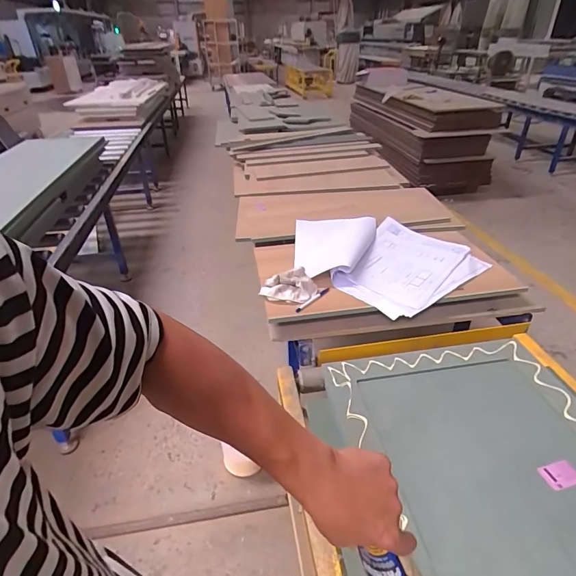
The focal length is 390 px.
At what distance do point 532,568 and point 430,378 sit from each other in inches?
13.79

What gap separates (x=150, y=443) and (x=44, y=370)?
140.4cm

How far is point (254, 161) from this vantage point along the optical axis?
234.4 cm

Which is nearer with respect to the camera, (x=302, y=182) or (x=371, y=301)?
(x=371, y=301)

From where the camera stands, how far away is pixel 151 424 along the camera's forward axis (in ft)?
5.03

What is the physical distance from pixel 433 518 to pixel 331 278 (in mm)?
682

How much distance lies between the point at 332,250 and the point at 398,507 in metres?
1.15

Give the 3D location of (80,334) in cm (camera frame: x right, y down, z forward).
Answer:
(-14.9, 3.4, 27.8)

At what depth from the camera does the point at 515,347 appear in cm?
91.1

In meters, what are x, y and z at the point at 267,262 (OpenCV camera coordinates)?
(-0.066, -0.084, 1.278)

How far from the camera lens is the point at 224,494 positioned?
1.32 m

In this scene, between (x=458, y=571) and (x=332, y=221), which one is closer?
(x=458, y=571)

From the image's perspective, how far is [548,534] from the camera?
58.5cm

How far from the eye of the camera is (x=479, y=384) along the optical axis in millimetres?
811

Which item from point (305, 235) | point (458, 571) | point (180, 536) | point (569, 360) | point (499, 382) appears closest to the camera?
point (458, 571)

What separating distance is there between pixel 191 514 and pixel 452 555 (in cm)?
95.4

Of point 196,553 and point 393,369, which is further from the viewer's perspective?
point 196,553

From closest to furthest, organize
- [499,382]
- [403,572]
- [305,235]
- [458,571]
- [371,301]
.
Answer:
[403,572] → [458,571] → [499,382] → [371,301] → [305,235]

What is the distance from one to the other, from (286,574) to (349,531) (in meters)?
0.96

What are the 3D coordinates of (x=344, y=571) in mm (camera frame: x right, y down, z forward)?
(90, 454, 621)

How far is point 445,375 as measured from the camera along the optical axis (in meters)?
0.84

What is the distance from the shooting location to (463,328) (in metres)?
1.12

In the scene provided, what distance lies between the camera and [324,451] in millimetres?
377
